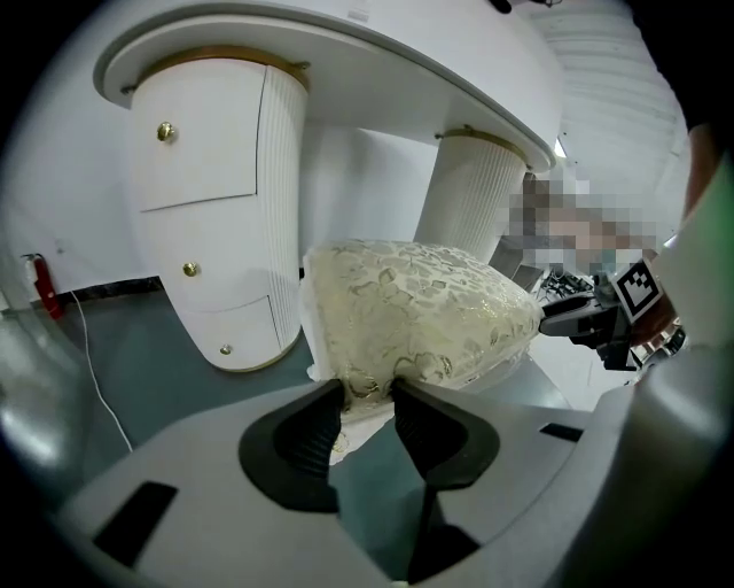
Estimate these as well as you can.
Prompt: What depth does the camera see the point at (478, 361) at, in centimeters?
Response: 10.9 centimeters

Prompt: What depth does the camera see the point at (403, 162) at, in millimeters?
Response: 551 millimeters

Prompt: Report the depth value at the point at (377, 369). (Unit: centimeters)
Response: 9.8 centimeters

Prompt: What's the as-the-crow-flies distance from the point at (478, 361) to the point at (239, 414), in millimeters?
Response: 145 millimeters

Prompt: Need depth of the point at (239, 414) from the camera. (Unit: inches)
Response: 2.1 inches

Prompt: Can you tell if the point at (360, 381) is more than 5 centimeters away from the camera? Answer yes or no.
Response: yes

